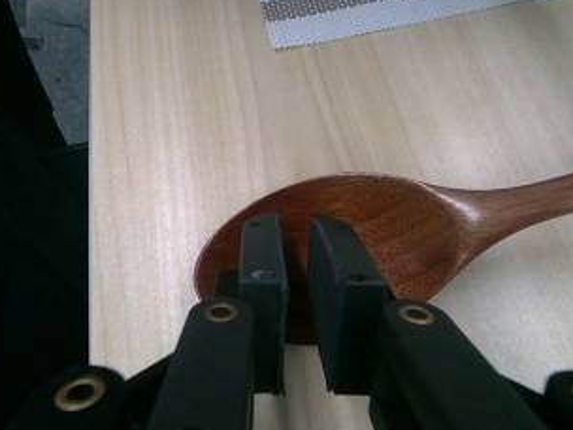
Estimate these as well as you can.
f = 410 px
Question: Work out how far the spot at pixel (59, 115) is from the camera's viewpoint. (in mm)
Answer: It's roughly 929 mm from the lens.

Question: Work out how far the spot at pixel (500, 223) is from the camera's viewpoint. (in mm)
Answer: It's roughly 92 mm from the lens.

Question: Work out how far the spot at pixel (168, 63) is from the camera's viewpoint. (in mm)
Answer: It's roughly 151 mm from the lens.

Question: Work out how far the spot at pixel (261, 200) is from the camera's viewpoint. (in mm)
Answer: It's roughly 101 mm from the lens.

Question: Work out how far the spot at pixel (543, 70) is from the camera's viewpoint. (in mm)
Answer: It's roughly 145 mm from the lens.

